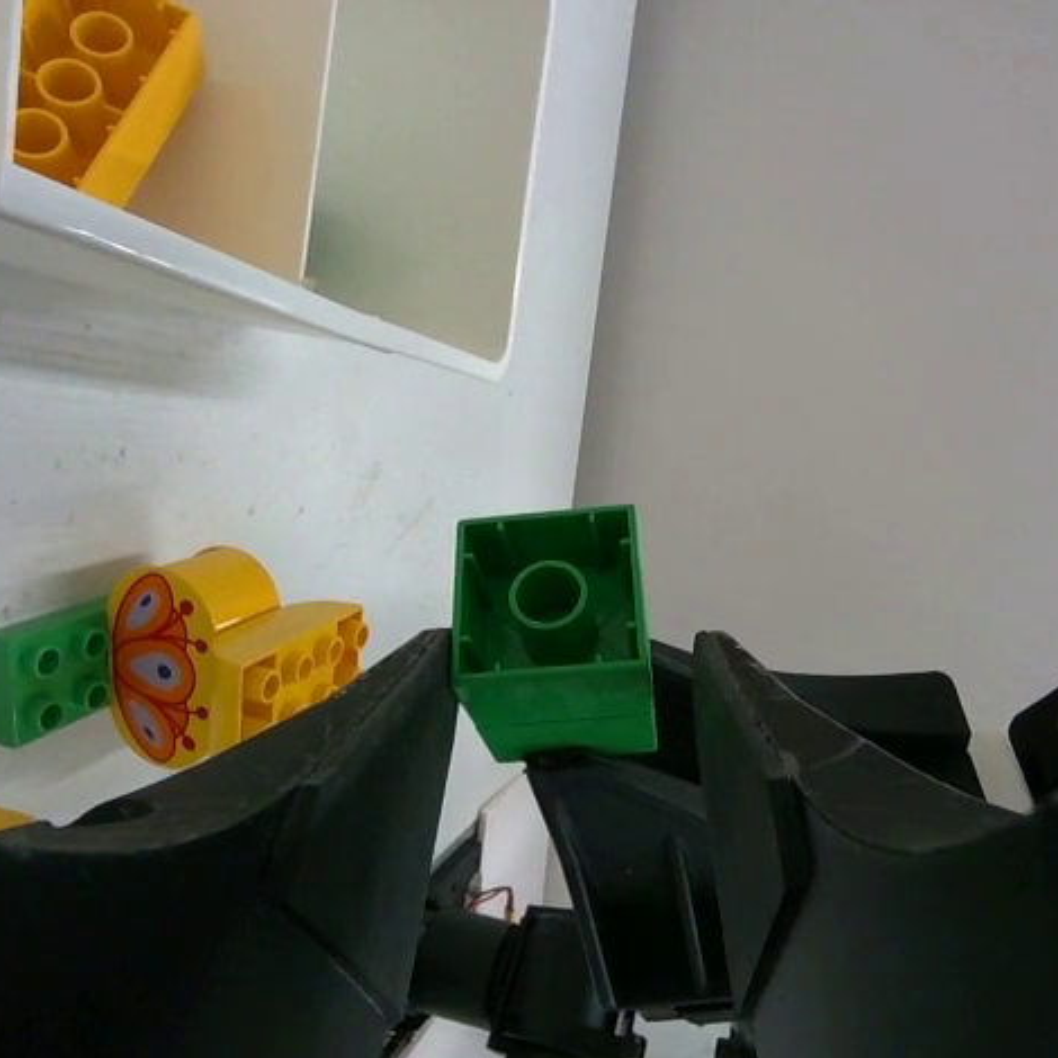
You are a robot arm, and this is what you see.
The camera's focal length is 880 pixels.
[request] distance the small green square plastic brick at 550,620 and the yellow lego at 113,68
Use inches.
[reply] 6.9 inches.
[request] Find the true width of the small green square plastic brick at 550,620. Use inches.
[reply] 1.3 inches.
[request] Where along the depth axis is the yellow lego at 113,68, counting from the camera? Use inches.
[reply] 8.2 inches.
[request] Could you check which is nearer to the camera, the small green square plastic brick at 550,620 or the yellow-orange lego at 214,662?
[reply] The small green square plastic brick.
